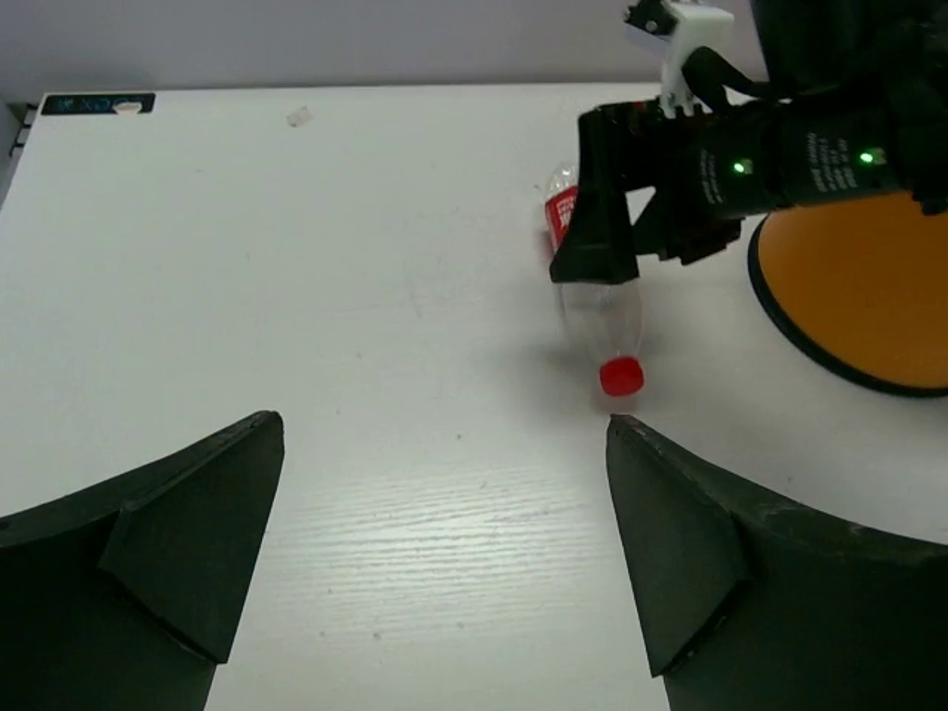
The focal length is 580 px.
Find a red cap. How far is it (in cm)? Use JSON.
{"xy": [619, 376], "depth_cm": 43.4}
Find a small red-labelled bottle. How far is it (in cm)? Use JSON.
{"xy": [600, 314], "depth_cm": 50.9}
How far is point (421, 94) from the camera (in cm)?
64.7
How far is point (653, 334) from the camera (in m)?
0.503
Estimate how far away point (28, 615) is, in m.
0.064
